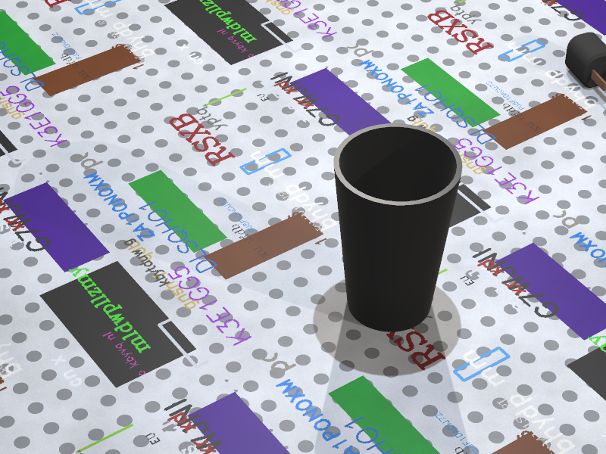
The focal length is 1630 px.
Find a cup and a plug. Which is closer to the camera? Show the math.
Cup: pixel (394, 231), depth ≈ 86.0 cm
Plug: pixel (587, 60), depth ≈ 107.8 cm
Depths: 86.0 < 107.8
Closer: cup
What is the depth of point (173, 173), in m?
1.024
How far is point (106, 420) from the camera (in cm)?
87.0
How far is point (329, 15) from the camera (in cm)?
115.6
